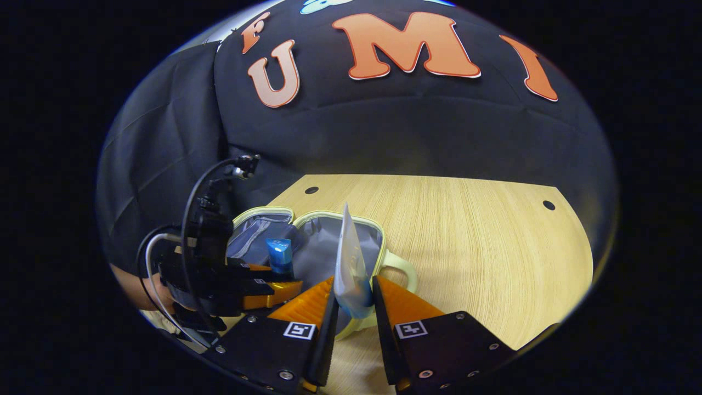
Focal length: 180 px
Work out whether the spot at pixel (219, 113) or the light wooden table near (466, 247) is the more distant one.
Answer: The spot at pixel (219, 113).
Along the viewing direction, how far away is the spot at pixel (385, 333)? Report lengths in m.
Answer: Approximately 0.065 m.
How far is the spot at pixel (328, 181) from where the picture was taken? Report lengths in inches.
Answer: Approximately 27.2 in.
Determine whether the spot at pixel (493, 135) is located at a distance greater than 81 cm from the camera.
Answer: No.
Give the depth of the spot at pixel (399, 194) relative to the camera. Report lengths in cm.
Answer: Approximately 52.0 cm.
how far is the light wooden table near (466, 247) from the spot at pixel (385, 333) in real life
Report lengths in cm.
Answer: Approximately 33.0 cm.
